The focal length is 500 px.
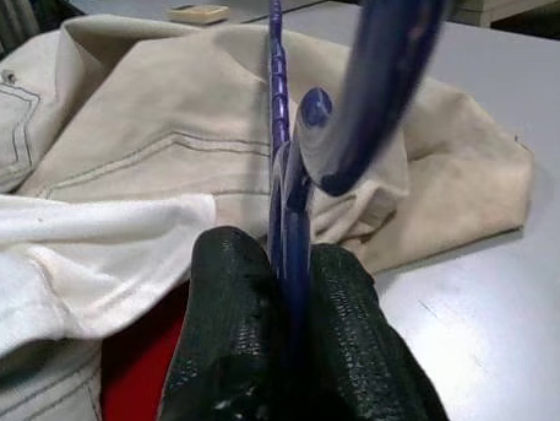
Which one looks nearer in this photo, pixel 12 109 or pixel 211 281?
pixel 211 281

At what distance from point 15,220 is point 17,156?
81 millimetres

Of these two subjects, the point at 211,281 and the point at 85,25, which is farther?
the point at 85,25

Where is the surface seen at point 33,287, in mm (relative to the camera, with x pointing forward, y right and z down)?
(150, -77, 24)

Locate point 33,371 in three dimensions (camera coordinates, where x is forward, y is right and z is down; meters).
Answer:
(0.164, -0.084, 0.055)

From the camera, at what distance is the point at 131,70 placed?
0.28 m

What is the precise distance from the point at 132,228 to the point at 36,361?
0.06 meters

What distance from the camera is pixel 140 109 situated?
0.852 ft

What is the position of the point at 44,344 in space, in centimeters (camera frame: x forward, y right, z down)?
(17.0, -8.3, 4.7)

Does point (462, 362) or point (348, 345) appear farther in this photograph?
point (462, 362)

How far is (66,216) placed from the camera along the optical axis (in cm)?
18.8

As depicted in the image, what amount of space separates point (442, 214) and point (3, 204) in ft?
0.74

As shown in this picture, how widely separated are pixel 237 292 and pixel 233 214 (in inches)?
5.52

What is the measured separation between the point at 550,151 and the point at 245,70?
0.730ft

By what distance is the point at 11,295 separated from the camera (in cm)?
14.8

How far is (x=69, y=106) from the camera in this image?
0.902 ft

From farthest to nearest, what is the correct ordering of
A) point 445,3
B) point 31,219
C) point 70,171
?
point 70,171, point 31,219, point 445,3

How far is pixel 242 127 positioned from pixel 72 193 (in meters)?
0.09

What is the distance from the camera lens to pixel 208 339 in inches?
2.52

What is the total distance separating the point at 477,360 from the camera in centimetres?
21.8

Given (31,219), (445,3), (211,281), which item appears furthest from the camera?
(31,219)

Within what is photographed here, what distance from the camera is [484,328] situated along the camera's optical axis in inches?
9.18

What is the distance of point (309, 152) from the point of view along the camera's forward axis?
63mm
